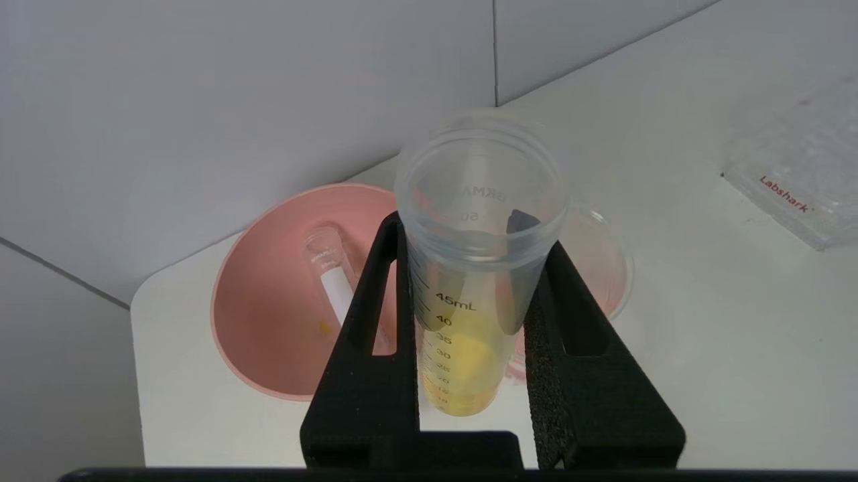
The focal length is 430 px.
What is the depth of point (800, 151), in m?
0.303
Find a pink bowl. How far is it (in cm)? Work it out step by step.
Position in the image: (268, 335)
Endpoints: (244, 381), (332, 184)
Span in pixels = √((332 − 244)² + (381 − 184)²) = 216 px
True span ≈ 14.2 cm
Depth = focal length × true span / span in pixels = 430 × 14.2 / 216 = 28.3 cm
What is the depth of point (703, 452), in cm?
25.9
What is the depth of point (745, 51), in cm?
41.7
